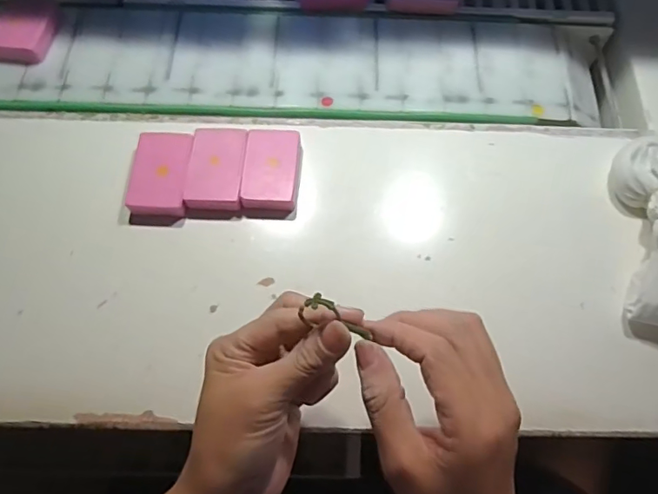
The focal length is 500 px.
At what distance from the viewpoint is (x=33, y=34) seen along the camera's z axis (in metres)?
0.465

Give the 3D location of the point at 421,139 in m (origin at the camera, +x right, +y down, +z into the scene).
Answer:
(0.084, -0.098, 0.449)

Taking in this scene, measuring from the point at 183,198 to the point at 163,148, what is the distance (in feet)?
0.166

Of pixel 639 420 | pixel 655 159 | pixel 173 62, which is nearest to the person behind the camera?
pixel 639 420

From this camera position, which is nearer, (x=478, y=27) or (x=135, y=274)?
(x=135, y=274)

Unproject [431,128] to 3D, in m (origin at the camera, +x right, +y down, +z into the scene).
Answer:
(0.094, -0.108, 0.450)

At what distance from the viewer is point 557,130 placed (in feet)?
1.489

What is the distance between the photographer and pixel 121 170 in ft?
1.423

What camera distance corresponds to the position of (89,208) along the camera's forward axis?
1.390ft

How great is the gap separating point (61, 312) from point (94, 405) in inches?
2.97

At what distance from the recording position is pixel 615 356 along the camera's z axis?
1.232 feet

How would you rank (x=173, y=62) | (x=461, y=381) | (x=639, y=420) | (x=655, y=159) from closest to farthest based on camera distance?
(x=461, y=381)
(x=639, y=420)
(x=655, y=159)
(x=173, y=62)

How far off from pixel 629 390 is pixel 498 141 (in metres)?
0.227

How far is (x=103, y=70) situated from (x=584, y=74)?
45.8cm

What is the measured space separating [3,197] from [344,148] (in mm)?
286

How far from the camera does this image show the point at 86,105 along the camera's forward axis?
1.494 feet

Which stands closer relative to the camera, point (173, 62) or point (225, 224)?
point (225, 224)

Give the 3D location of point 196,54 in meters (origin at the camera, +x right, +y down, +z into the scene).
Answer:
(-0.124, -0.181, 0.472)

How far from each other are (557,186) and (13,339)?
1.470 feet

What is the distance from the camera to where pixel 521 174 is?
43.4cm

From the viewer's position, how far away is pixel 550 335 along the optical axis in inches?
15.06

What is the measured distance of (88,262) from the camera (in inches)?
16.03

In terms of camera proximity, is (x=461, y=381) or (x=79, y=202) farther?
(x=79, y=202)
